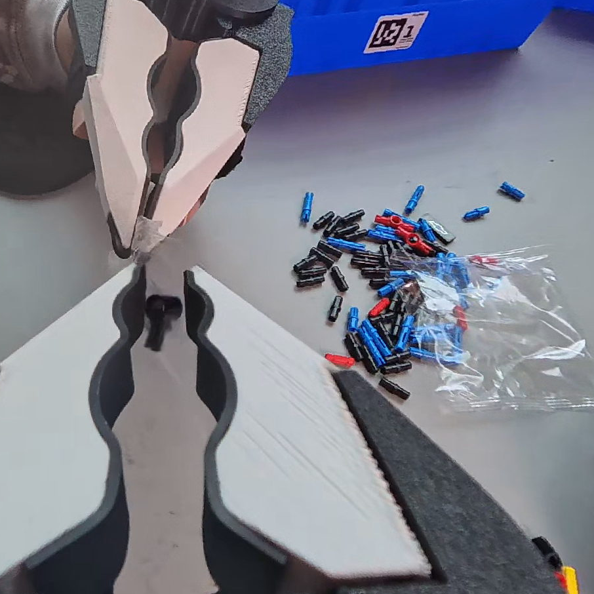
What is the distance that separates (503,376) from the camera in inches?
12.72

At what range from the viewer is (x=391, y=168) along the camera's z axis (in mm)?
397

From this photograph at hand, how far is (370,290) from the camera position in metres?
0.337

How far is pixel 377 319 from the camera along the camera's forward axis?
32.1 cm

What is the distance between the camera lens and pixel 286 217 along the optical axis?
35.0 cm

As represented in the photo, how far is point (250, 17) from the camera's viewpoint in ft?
0.725

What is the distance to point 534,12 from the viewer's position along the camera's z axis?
47.3cm

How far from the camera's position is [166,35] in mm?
199

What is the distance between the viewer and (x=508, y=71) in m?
0.488
